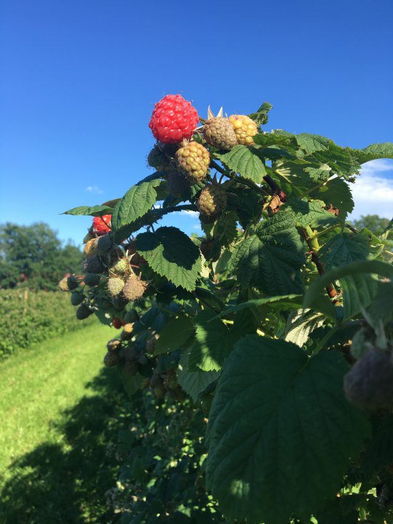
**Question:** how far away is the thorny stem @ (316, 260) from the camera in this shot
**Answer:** 23.9 centimetres

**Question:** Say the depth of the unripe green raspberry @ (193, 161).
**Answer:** 21.6 centimetres

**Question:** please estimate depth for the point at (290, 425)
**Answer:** 14.5 centimetres

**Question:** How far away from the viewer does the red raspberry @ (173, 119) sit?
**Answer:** 23.4 centimetres

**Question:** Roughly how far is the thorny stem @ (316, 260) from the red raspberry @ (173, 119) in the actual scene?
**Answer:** 10.0 centimetres

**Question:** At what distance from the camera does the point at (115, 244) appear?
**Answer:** 27.4 centimetres

